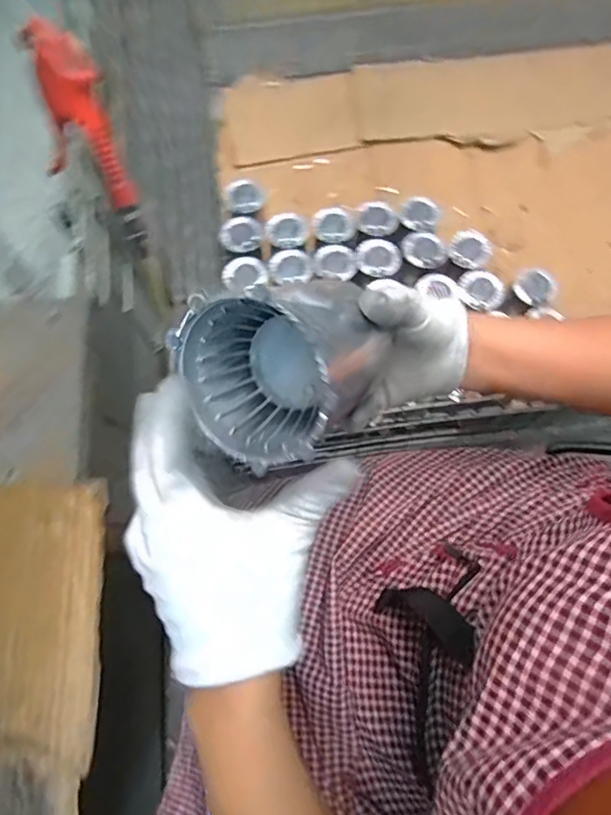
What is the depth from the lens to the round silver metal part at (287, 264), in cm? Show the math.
Opposite edges: (267, 266), (311, 266)
Actual size across the line of sight ≈ 9.3 cm
Size in the image = 311 − 267 = 44 px
Focal length ≈ 510 px
Distance = focal length × actual size ÷ size in the image = 510 × 9.3 ÷ 44 = 107.8 cm
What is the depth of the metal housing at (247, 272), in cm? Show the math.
Opposite edges: (221, 274), (268, 274)
Actual size across the line of sight ≈ 10.1 cm
Size in the image = 268 − 221 = 47 px
Distance = focal length × actual size ÷ size in the image = 510 × 10.1 ÷ 47 = 109.6 cm
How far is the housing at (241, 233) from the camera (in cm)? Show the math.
Opposite edges: (218, 235), (263, 235)
Actual size across the line of sight ≈ 9.9 cm
Size in the image = 263 − 218 = 45 px
Distance = focal length × actual size ÷ size in the image = 510 × 9.9 ÷ 45 = 112.2 cm
